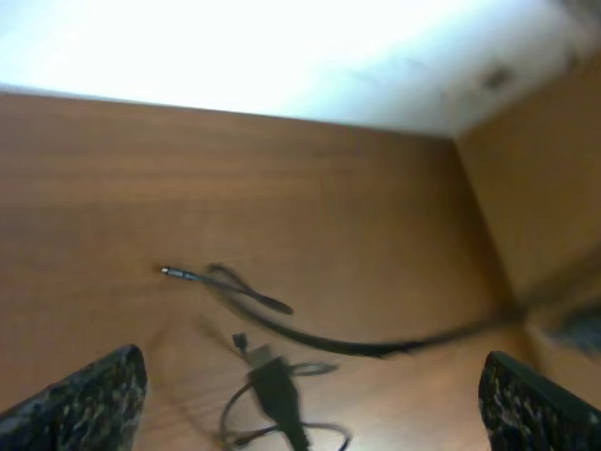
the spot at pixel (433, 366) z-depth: 70.5 cm.
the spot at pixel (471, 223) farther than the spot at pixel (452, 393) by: 23.2 cm.
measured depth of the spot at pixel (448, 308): 78.4 cm.
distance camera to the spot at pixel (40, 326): 42.8 cm.
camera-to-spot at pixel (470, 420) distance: 70.6 cm.
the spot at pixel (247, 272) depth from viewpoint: 57.8 cm.
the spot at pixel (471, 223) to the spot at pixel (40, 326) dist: 84.7 cm.
